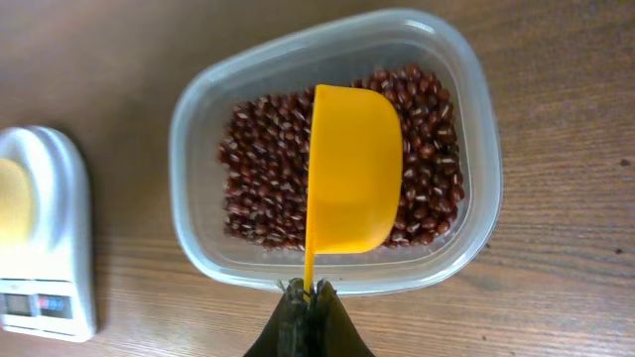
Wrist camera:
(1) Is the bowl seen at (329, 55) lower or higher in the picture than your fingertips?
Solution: higher
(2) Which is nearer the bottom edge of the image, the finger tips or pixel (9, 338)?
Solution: pixel (9, 338)
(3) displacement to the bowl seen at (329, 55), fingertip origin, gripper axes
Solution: right by 0.007 meters; up by 0.061 meters; forward by 0.093 meters
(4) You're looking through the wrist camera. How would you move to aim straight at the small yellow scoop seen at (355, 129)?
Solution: right by 0.013 meters; up by 0.042 meters
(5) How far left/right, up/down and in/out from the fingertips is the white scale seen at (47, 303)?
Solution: left by 0.275 meters; down by 0.182 meters; forward by 0.170 meters
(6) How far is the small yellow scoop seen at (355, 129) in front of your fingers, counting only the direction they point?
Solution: 0.028 meters
